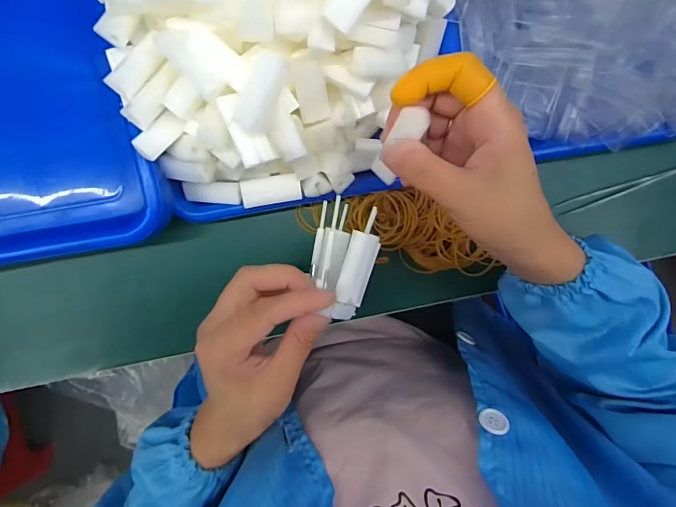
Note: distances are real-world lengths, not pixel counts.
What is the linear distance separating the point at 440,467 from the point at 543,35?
0.320m

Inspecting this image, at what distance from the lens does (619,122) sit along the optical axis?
32.5 cm

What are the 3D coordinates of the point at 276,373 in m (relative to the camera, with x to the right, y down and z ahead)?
(-0.039, 0.075, 0.261)

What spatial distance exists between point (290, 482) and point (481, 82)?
26.4 cm

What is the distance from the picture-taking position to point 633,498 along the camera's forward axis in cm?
26.3

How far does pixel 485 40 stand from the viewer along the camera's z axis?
31.3 cm

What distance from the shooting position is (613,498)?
27.3cm

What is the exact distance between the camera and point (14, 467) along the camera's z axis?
102.5cm

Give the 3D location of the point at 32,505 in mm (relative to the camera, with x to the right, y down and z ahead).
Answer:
(-758, 624, 1046)

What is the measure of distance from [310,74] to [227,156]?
0.078m

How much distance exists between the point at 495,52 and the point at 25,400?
50.24 inches

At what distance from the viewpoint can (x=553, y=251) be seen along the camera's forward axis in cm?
24.8

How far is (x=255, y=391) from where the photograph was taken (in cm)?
26.0

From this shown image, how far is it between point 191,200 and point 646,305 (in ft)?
1.098

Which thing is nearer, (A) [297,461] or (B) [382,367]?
(A) [297,461]

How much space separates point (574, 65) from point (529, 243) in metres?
0.168

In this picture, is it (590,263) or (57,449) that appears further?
(57,449)

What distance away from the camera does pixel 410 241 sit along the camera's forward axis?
0.354m

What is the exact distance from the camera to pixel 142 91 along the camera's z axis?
0.870 feet

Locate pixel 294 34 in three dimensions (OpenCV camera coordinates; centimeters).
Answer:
(-2.6, -13.2, 24.7)

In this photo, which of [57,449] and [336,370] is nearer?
[336,370]

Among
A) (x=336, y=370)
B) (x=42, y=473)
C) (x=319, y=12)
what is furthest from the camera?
(x=42, y=473)

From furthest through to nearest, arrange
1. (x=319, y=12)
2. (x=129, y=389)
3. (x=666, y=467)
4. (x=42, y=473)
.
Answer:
(x=42, y=473)
(x=129, y=389)
(x=666, y=467)
(x=319, y=12)
